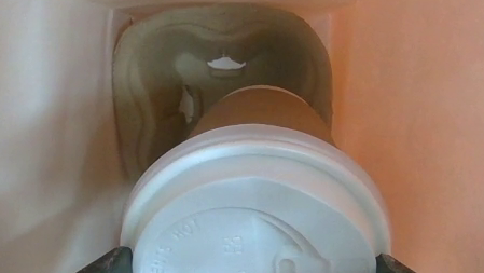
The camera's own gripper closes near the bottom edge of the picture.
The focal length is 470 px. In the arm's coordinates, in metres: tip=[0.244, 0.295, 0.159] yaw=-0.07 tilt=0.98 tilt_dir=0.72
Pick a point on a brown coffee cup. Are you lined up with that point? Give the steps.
Brown coffee cup: pixel (247, 264)
Where the gripper would land if lowered vertically: (252, 262)
Gap right in the picture: about -0.009 m
Gap up in the picture: about 0.003 m
Picture right, in the arm's axes = (cos(yaw), sin(yaw)) = (cos(-0.07), sin(-0.07)) = (0.998, -0.070)
Picture up, in the arm's axes = (-sin(yaw), cos(yaw)) = (0.070, 0.998)
Move = gap right * picture right + gap up * picture up = -0.009 * (0.998, -0.070) + 0.003 * (0.070, 0.998) = (-0.009, 0.004) m
Target = tip + move = (0.244, 0.295) + (-0.009, 0.004) = (0.235, 0.299) m
Length of the move = sqrt((-0.009)^2 + 0.004^2) = 0.010 m
Lined up (within 0.02 m)? 0.010 < 0.02, so yes
